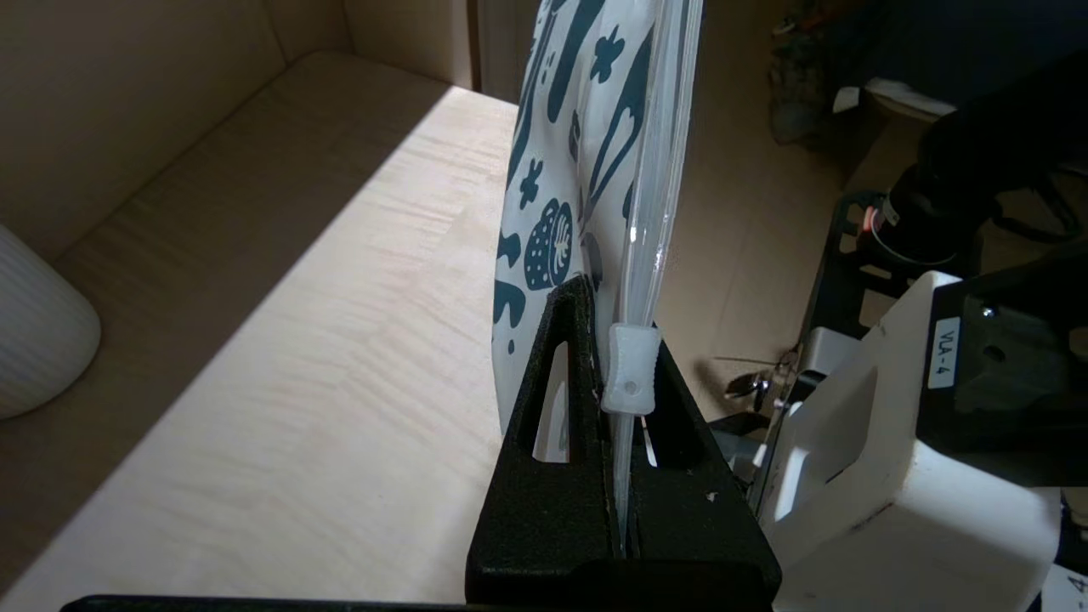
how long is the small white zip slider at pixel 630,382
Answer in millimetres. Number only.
15
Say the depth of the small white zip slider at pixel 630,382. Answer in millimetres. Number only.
91
